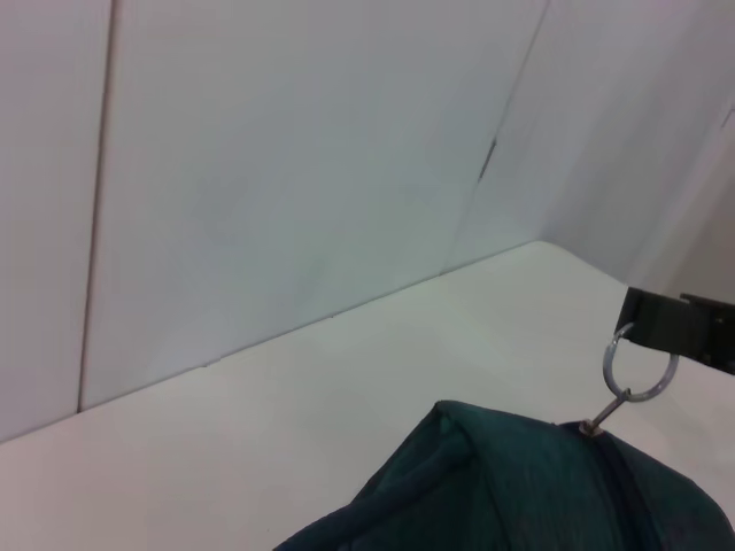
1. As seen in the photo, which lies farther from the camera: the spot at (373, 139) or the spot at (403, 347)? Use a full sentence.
In terms of distance to the camera, between the spot at (373, 139) and the spot at (403, 347) the larger belongs to the spot at (403, 347).
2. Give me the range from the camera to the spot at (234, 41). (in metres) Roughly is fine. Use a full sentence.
Looking through the camera, the spot at (234, 41) is about 0.36 m away.
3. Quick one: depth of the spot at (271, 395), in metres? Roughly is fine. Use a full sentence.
Measured from the camera, the spot at (271, 395) is 0.50 m away.
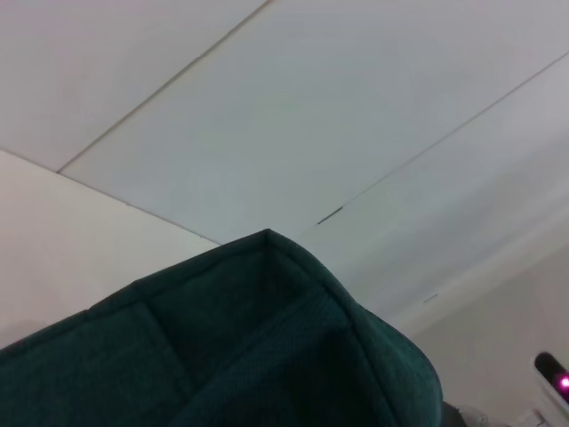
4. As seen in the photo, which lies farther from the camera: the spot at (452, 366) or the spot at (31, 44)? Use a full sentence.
In terms of distance to the camera, between the spot at (452, 366) and the spot at (31, 44) the larger belongs to the spot at (452, 366).
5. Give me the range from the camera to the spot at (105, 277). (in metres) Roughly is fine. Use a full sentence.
Looking through the camera, the spot at (105, 277) is about 0.45 m away.
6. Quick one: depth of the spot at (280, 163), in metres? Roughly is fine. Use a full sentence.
Measured from the camera, the spot at (280, 163) is 0.61 m away.
